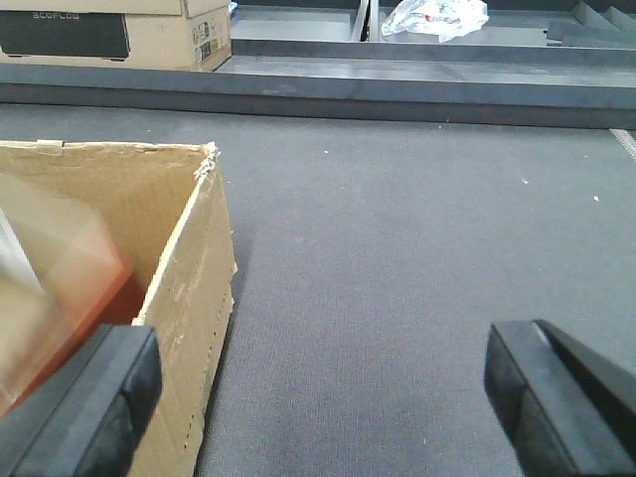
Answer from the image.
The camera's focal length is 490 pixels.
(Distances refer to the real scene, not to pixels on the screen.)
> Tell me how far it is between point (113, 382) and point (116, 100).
~984mm
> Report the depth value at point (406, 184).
~754mm
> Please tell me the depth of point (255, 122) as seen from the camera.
~921mm
